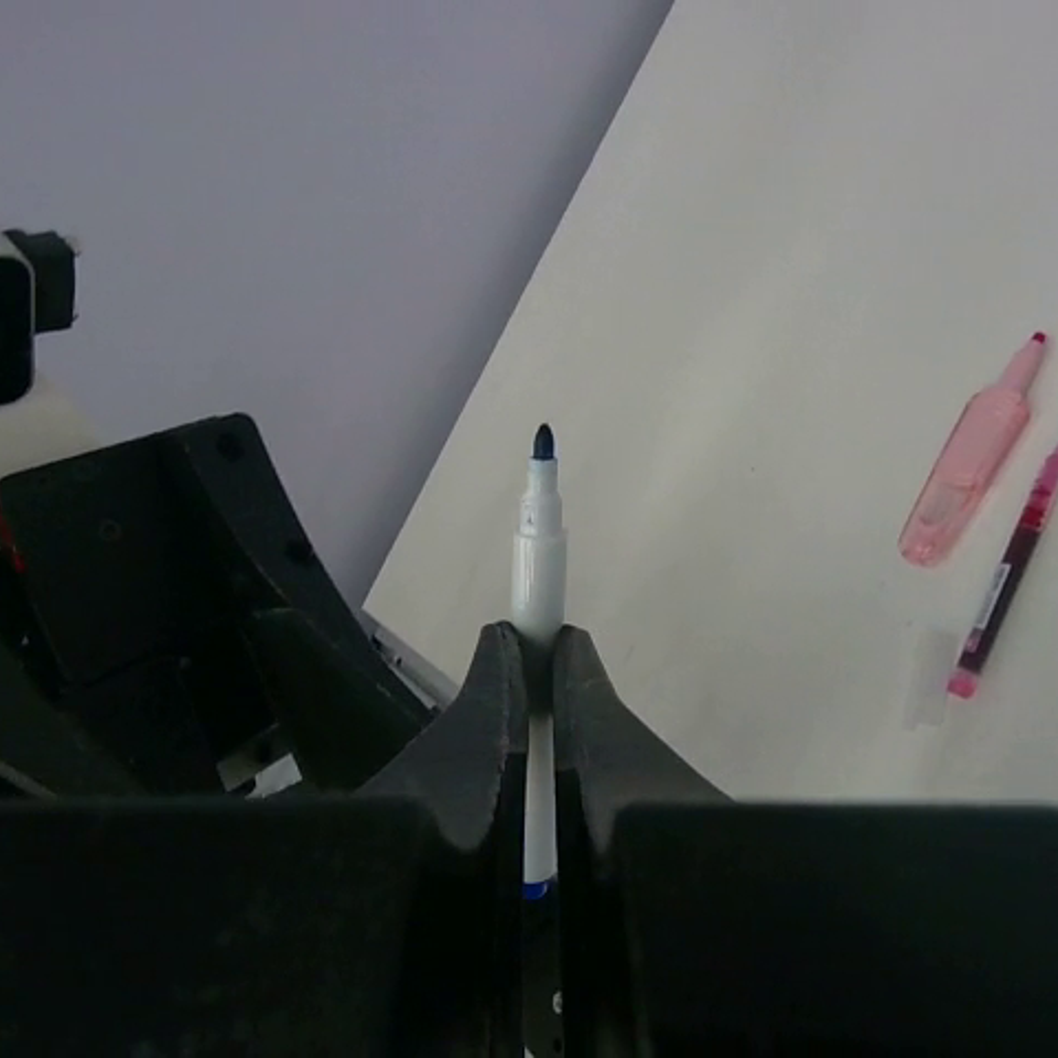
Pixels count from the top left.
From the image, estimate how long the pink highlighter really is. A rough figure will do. 5 inches or so.
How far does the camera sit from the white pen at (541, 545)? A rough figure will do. 5 inches.
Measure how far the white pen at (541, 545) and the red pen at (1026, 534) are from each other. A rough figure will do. 12 inches or so.
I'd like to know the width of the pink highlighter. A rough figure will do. Somewhere near 1 inch.
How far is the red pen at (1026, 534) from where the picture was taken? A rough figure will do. Its depth is about 14 inches.
